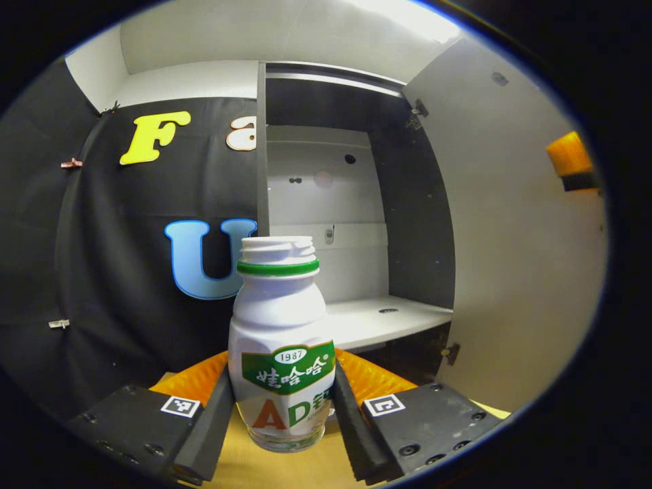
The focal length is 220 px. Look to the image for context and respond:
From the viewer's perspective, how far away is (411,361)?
1.434 ft

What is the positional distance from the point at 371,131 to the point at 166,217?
2.581ft

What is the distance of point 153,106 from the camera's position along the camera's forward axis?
573mm

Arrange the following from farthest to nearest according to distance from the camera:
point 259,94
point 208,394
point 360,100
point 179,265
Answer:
point 179,265 → point 360,100 → point 259,94 → point 208,394

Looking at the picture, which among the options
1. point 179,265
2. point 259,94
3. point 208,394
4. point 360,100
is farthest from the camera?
point 179,265

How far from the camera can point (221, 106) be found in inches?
27.96

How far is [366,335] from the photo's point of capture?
0.297 meters

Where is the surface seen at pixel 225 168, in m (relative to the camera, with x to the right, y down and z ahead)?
(-0.350, -0.316, 0.676)

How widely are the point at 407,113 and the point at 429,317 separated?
54.6 cm

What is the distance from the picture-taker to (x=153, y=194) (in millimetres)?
565

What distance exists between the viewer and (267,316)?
0.088 metres

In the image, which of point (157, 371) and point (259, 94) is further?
point (157, 371)

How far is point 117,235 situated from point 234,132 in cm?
64.7

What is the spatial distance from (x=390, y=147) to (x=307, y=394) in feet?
2.223

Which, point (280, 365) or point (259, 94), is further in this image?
point (259, 94)

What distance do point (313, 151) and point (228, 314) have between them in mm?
650

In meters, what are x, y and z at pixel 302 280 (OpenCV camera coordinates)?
(-0.010, 0.019, 0.097)

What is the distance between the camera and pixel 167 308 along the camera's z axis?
0.538 meters

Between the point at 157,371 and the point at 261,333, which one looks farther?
the point at 157,371

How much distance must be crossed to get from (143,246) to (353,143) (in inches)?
32.36

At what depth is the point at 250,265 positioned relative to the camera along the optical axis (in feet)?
0.300

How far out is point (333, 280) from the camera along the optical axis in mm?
596

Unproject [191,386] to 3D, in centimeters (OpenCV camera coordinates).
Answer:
(-6.5, 8.6, 7.4)
